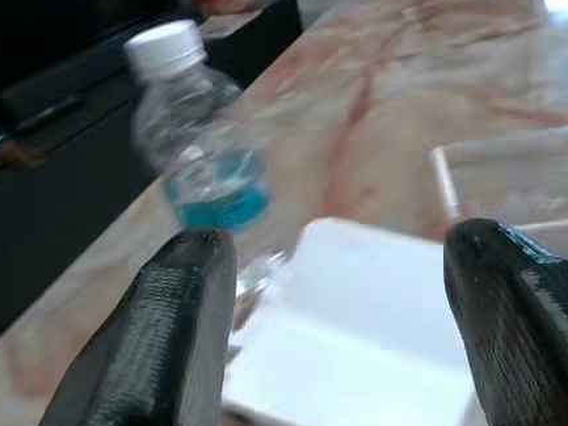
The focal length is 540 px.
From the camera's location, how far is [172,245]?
0.087 meters

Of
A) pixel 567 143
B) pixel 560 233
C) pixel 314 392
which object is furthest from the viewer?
pixel 567 143

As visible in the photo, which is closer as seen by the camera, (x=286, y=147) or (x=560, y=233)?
(x=560, y=233)

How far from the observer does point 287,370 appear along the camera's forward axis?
0.688 feet

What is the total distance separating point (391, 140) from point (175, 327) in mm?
359

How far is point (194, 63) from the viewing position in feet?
0.779

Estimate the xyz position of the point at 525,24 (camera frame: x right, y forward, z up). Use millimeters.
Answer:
(263, 565, 206)

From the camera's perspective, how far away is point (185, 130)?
0.790 feet

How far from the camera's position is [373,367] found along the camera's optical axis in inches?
8.15

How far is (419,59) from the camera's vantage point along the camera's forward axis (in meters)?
0.546

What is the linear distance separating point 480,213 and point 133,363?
0.895 feet

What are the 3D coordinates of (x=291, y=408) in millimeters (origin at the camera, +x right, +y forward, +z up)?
(3, 196, -72)

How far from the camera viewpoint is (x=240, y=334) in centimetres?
23.0

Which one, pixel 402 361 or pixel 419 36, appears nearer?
pixel 402 361

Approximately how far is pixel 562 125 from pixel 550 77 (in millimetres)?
92

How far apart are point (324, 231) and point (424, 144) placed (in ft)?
0.522

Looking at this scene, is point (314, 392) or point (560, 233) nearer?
point (314, 392)

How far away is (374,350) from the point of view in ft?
0.700

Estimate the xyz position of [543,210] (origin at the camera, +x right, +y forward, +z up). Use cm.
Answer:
(14.4, 28.9, 0.2)

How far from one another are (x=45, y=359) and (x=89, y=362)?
0.256 metres

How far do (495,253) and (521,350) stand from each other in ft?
0.061

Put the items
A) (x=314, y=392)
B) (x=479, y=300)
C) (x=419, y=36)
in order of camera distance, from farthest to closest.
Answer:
(x=419, y=36)
(x=314, y=392)
(x=479, y=300)

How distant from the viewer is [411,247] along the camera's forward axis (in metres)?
0.250
